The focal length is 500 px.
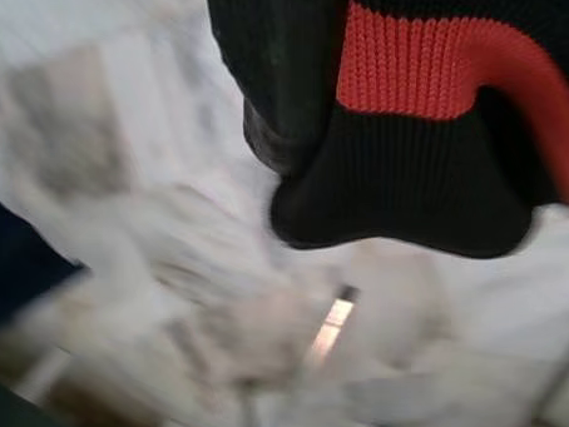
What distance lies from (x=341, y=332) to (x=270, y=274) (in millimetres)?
193

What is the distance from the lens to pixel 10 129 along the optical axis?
1.033m

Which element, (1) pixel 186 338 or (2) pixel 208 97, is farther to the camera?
(1) pixel 186 338

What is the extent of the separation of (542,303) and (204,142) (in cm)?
68.0

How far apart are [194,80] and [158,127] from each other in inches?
4.75

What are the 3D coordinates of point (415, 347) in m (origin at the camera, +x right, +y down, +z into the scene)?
(0.264, 0.271, 1.010)

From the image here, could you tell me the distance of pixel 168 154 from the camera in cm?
96.0

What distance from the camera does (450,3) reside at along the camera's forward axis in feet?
0.193

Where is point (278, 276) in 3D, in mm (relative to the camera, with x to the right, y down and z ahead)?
(-12, 129, 1032)

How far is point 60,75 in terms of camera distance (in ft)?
3.083

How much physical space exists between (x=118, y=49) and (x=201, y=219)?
0.354 meters

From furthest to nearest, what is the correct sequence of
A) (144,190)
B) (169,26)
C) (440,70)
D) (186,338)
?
(186,338) > (144,190) > (169,26) > (440,70)

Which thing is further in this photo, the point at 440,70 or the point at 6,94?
the point at 6,94

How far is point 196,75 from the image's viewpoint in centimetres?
87.5

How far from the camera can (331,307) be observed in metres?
1.031

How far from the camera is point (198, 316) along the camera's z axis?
116.3 centimetres

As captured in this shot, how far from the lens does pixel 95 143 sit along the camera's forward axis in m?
0.992

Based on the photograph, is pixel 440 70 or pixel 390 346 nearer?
pixel 440 70

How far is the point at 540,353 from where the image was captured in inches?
37.02

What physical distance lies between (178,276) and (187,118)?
37.5 cm

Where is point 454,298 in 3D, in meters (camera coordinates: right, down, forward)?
(0.316, 0.159, 0.930)

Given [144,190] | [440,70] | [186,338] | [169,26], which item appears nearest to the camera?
[440,70]
